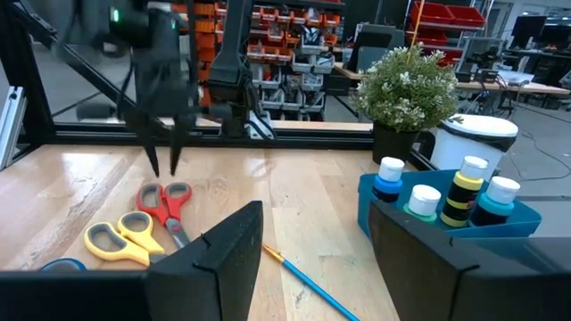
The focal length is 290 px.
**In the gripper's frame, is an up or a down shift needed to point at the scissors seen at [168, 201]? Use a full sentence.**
For pointing at the scissors seen at [168, 201], the required vertical shift in the tool frame is down.

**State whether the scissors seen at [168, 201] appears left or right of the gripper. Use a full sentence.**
With respect to the fingers, the scissors seen at [168, 201] is located on the left.

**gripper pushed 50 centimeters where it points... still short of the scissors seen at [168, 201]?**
No

